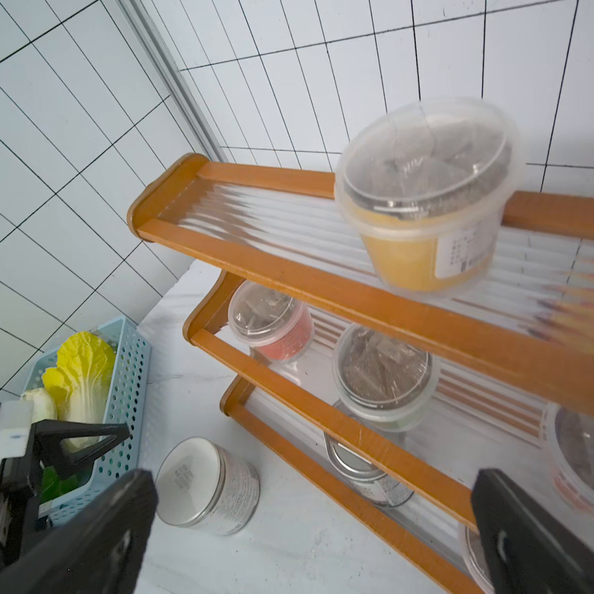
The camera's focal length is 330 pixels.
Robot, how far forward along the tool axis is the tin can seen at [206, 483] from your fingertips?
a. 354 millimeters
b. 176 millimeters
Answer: b
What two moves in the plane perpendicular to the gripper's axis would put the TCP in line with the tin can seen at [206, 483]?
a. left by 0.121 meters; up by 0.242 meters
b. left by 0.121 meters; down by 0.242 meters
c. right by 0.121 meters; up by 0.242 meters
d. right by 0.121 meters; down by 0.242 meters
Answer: b
